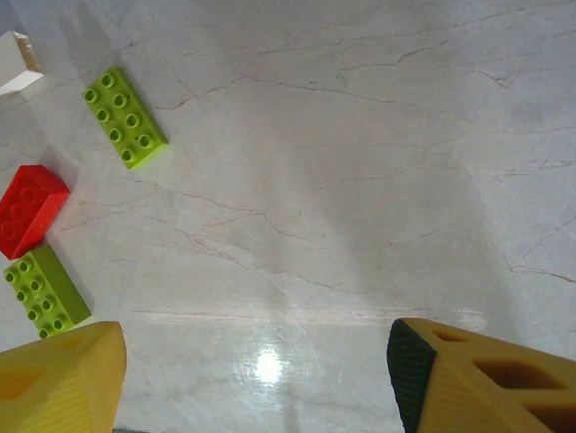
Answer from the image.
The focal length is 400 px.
Q: If the hand keeps moving straight where it points, how far until the fingertips are level with the red brick @ (x=26, y=210)?
A: Roughly 17.3cm.
Q: If the hand keeps moving straight where it points, how far until the fingertips are level with the green brick @ (x=125, y=117)?
A: Roughly 18.6cm.
Q: If the hand keeps moving straight where it points, how far until the fingertips are level with the cream cube @ (x=9, y=62)?
A: Roughly 21.7cm.
Q: For the fingers to point straight at the cream cube @ (x=9, y=62), how much horizontal and vertical travel is needed?
A: 17.1cm to the left / 3.3cm up.
Q: left or right of the jaws: the red brick @ (x=26, y=210)
A: Left.
Q: left/right distance from the fingertips to the green brick @ (x=125, y=117)
A: 8.5cm to the left.
